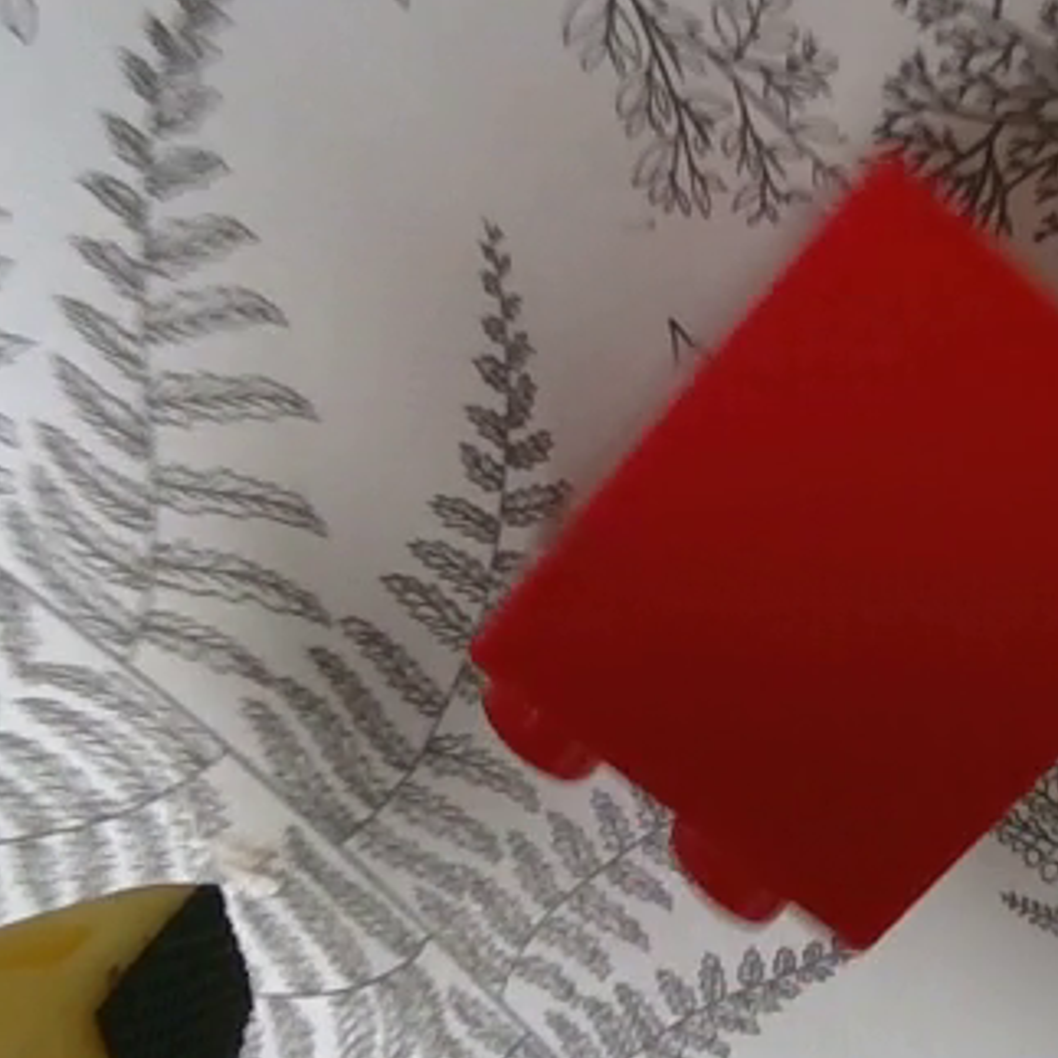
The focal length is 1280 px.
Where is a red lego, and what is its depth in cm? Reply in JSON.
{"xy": [915, 525], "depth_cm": 7.7}
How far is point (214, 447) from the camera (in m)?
0.106
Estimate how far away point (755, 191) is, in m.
0.100
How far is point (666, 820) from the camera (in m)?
0.113
